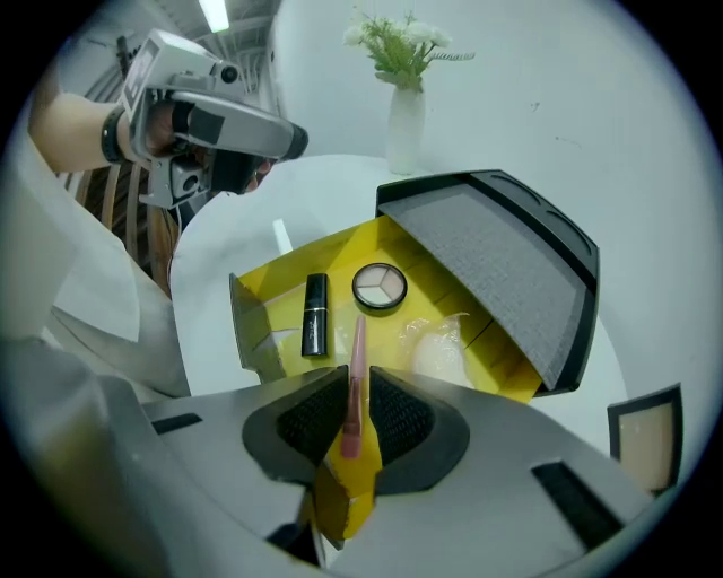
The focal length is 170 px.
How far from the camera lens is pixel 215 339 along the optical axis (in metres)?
0.146

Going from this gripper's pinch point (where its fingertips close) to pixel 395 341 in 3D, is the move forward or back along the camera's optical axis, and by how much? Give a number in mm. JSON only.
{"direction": "forward", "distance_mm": 34}

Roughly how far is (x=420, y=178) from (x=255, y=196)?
1.109 ft

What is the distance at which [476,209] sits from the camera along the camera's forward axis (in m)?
0.154

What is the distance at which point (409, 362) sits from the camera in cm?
13.0

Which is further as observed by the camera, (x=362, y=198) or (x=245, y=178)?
(x=362, y=198)

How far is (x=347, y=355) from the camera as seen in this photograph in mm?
136

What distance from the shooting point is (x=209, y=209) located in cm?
30.7

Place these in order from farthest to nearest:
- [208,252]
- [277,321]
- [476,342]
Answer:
[208,252], [277,321], [476,342]

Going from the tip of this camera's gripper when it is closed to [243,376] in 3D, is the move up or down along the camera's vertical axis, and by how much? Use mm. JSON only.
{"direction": "down", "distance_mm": 31}

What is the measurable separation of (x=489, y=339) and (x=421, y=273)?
3.70 inches

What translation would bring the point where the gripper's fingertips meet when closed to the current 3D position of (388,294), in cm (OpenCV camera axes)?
(3.0, -4.6, 3.9)

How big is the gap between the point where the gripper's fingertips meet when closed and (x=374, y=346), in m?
0.038

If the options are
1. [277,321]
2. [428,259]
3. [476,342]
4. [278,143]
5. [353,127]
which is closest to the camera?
[278,143]

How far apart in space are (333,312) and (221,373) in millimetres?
128

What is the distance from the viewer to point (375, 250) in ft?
0.638

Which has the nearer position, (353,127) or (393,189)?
(393,189)

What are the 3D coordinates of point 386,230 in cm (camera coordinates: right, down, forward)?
(2.8, -6.0, 18.1)

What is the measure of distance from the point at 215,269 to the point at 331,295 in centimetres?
18.5

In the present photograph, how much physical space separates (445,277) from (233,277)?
20.2 centimetres

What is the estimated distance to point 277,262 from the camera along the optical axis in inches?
5.45

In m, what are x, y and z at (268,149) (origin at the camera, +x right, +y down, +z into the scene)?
(-0.059, -0.086, 0.083)

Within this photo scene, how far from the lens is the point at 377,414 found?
10.0 cm

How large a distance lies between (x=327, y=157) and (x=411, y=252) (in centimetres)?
44.0

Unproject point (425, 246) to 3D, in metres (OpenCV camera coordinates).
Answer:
(0.048, -0.029, 0.123)

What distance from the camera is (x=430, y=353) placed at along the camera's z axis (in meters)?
0.101
